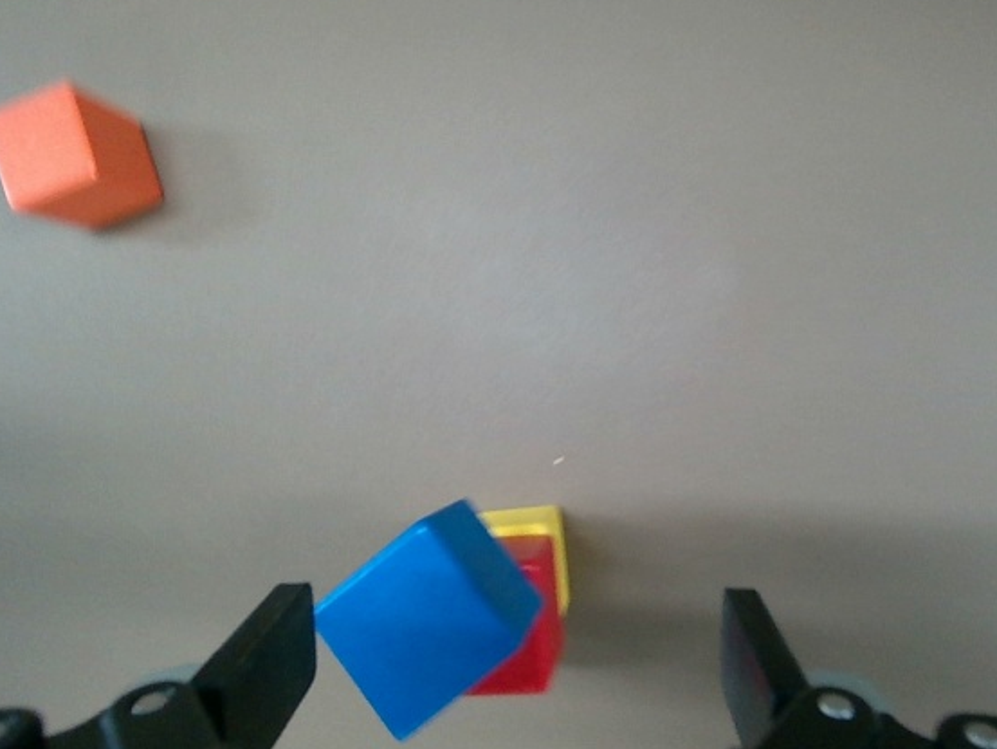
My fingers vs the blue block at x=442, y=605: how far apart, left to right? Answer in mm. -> 28 millimetres left or so.
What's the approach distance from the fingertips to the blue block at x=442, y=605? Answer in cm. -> 4.6 centimetres ahead.
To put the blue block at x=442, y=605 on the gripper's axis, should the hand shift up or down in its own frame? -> The gripper should go down.
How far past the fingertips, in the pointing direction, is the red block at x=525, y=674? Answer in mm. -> 72 millimetres from the fingertips.
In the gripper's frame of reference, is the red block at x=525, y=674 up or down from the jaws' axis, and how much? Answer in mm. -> It's 61 millimetres down in the gripper's frame.
